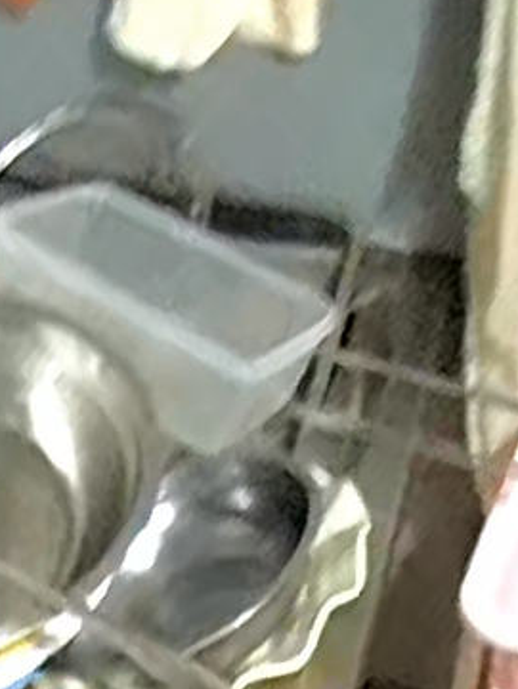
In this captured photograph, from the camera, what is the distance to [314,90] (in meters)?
0.997

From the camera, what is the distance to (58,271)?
79.2 cm

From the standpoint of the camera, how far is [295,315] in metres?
0.914

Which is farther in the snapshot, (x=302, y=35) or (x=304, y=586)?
(x=302, y=35)

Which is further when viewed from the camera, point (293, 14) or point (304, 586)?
point (293, 14)

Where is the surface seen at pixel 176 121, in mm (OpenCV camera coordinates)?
(-72, -197, 1041)

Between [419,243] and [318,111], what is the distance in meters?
0.145

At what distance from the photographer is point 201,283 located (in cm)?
92.4

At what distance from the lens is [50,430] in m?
0.718

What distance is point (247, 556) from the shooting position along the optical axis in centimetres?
76.9

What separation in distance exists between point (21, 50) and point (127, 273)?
25.1cm

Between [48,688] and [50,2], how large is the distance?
1.903 feet

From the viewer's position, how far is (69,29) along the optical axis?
101.7 cm

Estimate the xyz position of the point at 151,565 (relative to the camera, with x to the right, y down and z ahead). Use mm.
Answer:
(-67, 136, 765)

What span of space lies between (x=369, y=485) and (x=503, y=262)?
21.3 cm

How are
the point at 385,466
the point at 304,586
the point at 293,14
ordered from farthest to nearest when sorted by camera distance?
1. the point at 293,14
2. the point at 385,466
3. the point at 304,586

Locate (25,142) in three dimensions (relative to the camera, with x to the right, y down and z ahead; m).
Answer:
(-0.195, -0.169, 0.984)

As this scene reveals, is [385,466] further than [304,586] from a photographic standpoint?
Yes

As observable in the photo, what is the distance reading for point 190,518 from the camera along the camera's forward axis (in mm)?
751

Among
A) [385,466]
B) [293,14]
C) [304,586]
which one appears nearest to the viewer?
[304,586]

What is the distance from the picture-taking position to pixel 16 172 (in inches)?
39.38

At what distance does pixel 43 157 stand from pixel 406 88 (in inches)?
12.07

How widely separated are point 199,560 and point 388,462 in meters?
0.175
